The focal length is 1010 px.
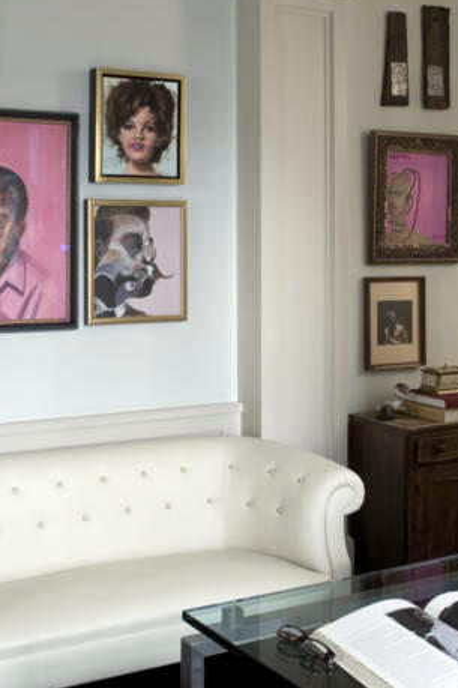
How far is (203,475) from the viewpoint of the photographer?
4244mm

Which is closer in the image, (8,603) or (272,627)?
(272,627)

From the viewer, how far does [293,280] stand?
4.61 meters

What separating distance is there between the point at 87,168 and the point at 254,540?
5.47ft

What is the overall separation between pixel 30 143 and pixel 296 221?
1.28 metres

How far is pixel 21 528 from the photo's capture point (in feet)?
12.6

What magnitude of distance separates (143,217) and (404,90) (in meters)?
1.67

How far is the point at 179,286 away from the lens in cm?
444

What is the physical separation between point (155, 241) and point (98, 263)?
0.29 meters

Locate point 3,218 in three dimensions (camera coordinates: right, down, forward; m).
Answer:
(-0.90, -0.50, 3.96)

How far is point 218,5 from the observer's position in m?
4.47

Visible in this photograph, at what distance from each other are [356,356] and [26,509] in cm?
187

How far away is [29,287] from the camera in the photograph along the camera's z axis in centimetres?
405

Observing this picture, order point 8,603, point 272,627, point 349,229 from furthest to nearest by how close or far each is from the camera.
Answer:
point 349,229, point 8,603, point 272,627

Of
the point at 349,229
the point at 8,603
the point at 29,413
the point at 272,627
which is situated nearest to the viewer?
the point at 272,627

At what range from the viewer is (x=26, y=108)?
13.1 ft

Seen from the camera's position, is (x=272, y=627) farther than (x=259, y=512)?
No

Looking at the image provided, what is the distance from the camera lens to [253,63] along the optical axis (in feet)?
14.5

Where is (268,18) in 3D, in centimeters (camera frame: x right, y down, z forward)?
(18, -145, 440)

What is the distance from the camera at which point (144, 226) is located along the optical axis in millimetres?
4316

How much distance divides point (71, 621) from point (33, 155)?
1.80 m

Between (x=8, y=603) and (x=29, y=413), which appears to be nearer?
(x=8, y=603)

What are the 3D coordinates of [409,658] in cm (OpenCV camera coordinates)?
(33, 57, 194)
